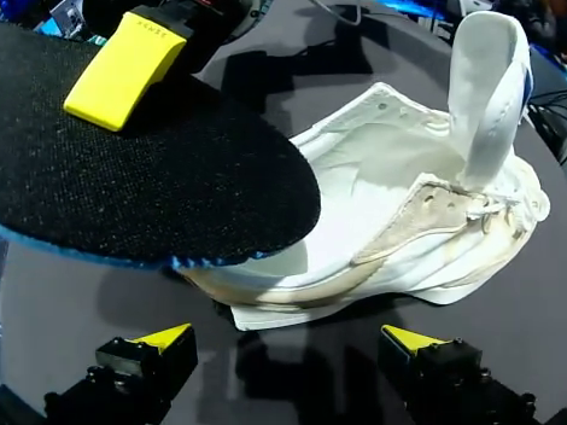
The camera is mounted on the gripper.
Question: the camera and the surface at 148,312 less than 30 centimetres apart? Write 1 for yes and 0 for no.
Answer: 1

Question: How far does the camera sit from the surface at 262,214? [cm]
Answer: about 7.5 centimetres

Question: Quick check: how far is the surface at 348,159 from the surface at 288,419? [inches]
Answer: about 7.0 inches

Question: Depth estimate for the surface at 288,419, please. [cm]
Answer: about 13.7 centimetres

